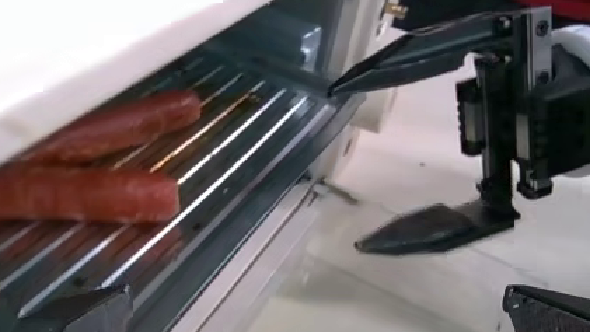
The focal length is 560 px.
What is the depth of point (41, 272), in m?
0.203
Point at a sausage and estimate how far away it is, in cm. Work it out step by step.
Pixel: (17, 192)
Endpoints: (60, 219), (61, 167)
Apparent span = sqrt((61 - 60)**2 + (219 - 167)**2) = 52 px
Actual span ~ 2.0 cm
Depth = focal length * actual span / apparent span = 560 * 2.0 / 52 = 21.5 cm
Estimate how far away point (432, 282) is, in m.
0.341
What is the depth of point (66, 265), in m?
0.208
